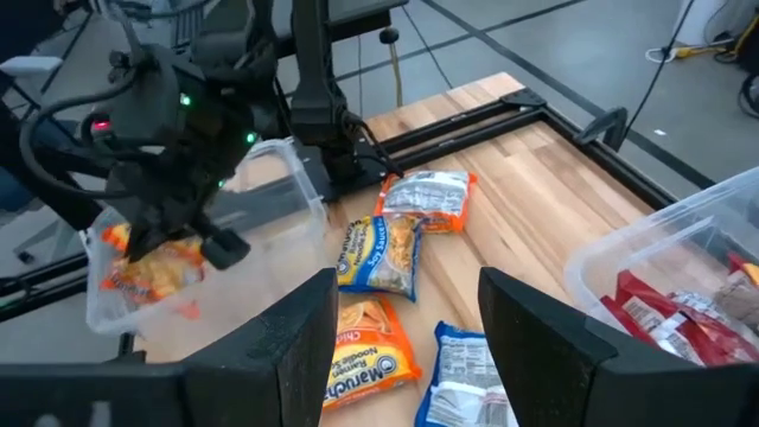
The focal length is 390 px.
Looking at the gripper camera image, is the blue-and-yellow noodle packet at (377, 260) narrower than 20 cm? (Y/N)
Y
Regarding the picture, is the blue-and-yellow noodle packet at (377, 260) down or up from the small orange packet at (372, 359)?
Up
